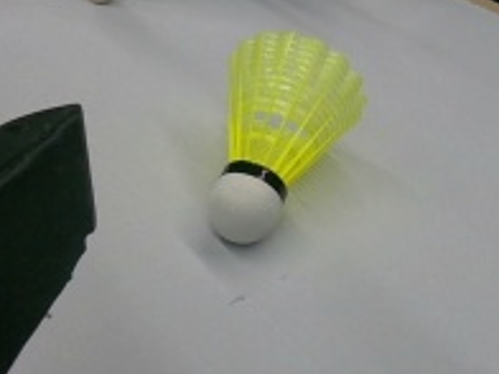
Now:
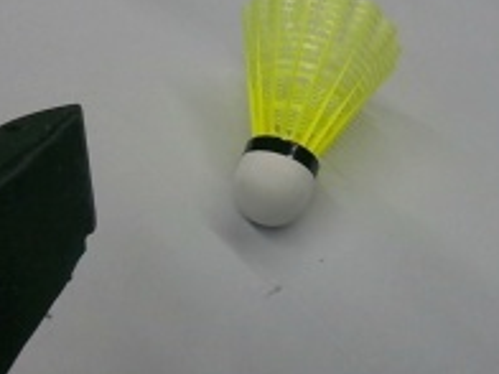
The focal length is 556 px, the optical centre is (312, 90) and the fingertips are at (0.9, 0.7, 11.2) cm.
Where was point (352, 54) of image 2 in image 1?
[322, 97]
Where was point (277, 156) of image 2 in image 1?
[250, 178]
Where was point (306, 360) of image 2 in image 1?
[262, 359]
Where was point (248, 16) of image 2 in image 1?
[233, 62]
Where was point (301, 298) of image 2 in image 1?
[262, 308]
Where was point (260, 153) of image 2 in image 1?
[235, 176]
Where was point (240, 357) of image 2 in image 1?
[202, 353]
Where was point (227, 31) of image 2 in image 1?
[215, 83]
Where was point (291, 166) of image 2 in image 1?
[262, 188]
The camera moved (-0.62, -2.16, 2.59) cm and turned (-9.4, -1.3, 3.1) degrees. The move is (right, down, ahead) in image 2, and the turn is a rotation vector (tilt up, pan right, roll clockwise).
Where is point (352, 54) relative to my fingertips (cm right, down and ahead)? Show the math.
Match in image 1: (322, 97)
Lens distortion: small
Corrected for the turn = (322, 97) rotated by (9.4, 1.3, -3.1) degrees = (333, 4)
Disparity in y = 4 - 54 = -50 px
Pixels from centre = 4 - 90 = -86 px
Depth = (focal length · move down - pixels from centre · move ahead) / disparity = (556 · (-2.16) - (-86) · 2.59) / (-50) = (-1200.96 - (-222.74)) / (-50) = -978.22 / (-50) = 19.6 cm
Right of the camera = (x - centre x) · depth / focal length = (352 - 312) · 19.6 / 556 = 1.4 cm
Down from the camera = (y - centre y) · depth / focal length = (54 - 90) · 19.6 / 556 = -1.3 cm
From the fingertips = (right, down, depth) - fingertips = (1.4, -1.3, 19.6) - (0.9, 0.7, 11.2) = (0.5, -2.0, 8.4) cm
Would the fingertips close on that exact spot? no
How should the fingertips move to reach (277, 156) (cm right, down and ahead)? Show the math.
Match in image 1: (250, 178)
Lens distortion: small
Corrected for the turn = (250, 178) rotated by (9.4, 1.3, -3.1) degrees = (266, 89)
Disparity in y = 89 - 156 = -67 px
Pixels from centre = 89 - 90 = -1 px
Depth = (focal length · move down - pixels from centre · move ahead) / disparity = (556 · (-2.16) - (-1) · 2.59) / (-67) = (-1200.96 - (-2.59)) / (-67) = -1198.37 / (-67) = 17.9 cm
Right of the camera = (x - centre x) · depth / focal length = (277 - 312) · 17.9 / 556 = -1.1 cm
Down from the camera = (y - centre y) · depth / focal length = (156 - 90) · 17.9 / 556 = 2.1 cm
From the fingertips = (right, down, depth) - fingertips = (-1.1, 2.1, 17.9) - (0.9, 0.7, 11.2) = (-2.0, 1.4, 6.7) cm
Would the fingertips close on that exact spot? no
